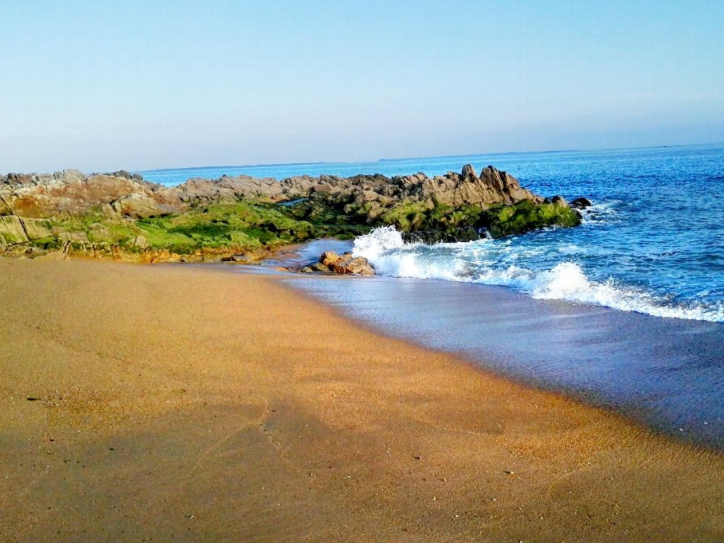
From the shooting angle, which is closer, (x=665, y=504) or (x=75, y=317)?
(x=665, y=504)

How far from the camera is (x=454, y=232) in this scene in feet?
75.4

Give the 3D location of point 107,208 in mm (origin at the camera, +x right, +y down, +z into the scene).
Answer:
(-10668, -2674, 23553)

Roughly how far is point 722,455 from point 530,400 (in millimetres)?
2017

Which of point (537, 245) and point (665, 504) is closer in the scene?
point (665, 504)

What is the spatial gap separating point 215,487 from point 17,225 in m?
13.0

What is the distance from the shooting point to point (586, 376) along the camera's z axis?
7167mm

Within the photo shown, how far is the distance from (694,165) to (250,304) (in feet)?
210

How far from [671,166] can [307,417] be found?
2649 inches

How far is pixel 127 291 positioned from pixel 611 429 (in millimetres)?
7903

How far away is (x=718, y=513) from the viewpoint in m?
4.19

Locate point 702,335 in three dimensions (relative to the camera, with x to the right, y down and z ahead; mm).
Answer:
(5187, 975, 8299)

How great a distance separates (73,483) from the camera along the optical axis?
475 cm

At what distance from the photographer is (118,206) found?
25828mm

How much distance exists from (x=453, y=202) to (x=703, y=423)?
2262cm

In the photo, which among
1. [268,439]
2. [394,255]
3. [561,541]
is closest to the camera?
[561,541]

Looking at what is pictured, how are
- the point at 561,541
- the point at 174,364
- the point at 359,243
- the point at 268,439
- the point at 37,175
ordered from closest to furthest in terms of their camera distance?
the point at 561,541, the point at 268,439, the point at 174,364, the point at 359,243, the point at 37,175

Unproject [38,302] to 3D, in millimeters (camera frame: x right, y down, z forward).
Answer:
(-4538, 437, 7946)

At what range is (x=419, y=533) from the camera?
418cm

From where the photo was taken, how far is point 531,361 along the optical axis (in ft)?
25.6

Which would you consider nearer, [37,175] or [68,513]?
[68,513]

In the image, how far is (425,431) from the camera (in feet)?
19.0

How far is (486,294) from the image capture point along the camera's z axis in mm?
12488
